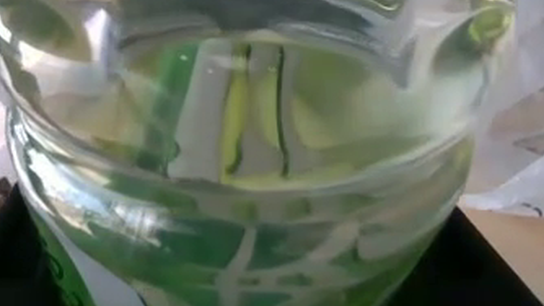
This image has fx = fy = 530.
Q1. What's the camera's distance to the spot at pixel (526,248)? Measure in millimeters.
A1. 406 millimeters from the camera.

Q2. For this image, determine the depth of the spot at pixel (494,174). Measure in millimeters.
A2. I'd say 465 millimeters.

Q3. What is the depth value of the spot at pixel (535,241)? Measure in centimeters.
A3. Roughly 40.7 centimeters from the viewpoint.

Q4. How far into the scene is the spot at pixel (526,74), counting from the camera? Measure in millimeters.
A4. Depth: 564 millimeters.

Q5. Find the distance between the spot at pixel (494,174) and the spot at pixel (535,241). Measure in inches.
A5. They're about 2.8 inches apart.

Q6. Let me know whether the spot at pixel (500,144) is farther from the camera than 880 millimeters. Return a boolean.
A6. False

